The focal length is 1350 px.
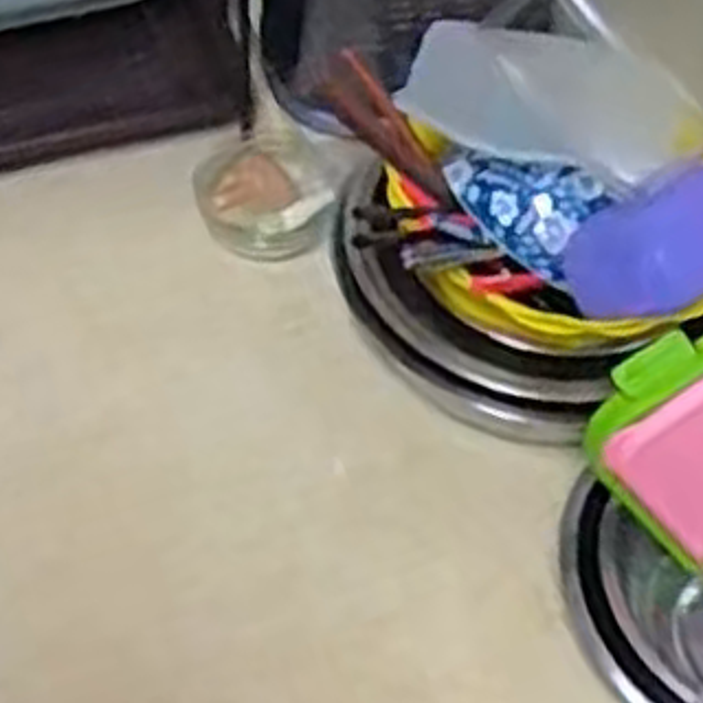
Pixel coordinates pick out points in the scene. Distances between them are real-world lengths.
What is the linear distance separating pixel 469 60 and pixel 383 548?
0.29 metres

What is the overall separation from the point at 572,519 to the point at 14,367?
0.38m

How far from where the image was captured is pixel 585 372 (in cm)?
80.6

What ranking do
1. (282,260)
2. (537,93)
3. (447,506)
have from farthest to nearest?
(282,260), (447,506), (537,93)

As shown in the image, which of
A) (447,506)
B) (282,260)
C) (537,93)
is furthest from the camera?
(282,260)

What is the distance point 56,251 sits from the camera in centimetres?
96.1

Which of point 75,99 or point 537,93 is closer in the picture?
point 537,93

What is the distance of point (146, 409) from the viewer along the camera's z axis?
34.16 inches

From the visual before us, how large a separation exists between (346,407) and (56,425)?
188 mm

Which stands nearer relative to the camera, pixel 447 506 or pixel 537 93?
pixel 537 93

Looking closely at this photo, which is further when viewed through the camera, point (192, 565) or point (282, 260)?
point (282, 260)

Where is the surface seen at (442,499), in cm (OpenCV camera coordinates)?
(5.6, 9.2, 85.2)

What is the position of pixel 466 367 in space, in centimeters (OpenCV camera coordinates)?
(6.8, 1.0, 81.8)

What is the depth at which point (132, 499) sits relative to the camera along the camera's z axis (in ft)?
2.68

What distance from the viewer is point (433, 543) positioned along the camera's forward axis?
2.735 ft

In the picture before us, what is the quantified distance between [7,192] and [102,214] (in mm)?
75

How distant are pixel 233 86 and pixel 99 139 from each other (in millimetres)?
107

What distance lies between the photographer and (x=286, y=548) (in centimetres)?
81.5

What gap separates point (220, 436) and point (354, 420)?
8.6 cm

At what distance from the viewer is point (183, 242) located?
952mm

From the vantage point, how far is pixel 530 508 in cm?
85.3

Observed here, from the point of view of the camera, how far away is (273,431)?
0.85 metres

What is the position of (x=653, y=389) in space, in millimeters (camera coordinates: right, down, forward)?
(149, 19, 689)
